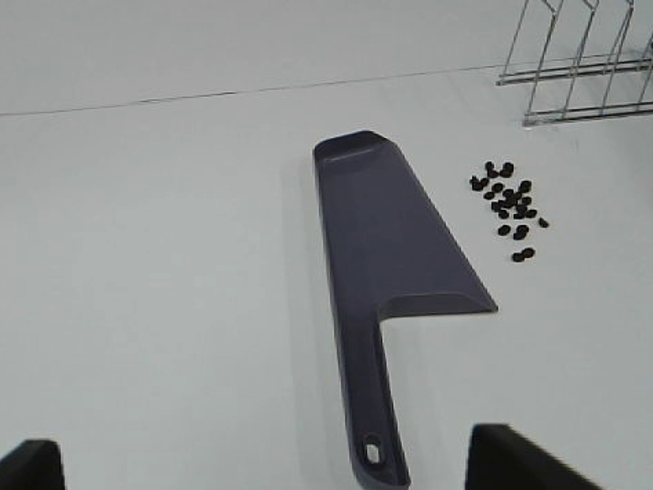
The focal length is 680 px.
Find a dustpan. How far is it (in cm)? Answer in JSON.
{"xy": [391, 262], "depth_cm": 48.2}
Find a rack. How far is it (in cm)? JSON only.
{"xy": [605, 62], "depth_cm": 64.0}
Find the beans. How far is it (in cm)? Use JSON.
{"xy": [508, 207], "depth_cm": 51.7}
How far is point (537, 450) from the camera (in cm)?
10.6
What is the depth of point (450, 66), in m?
0.65
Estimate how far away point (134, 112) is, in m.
0.62
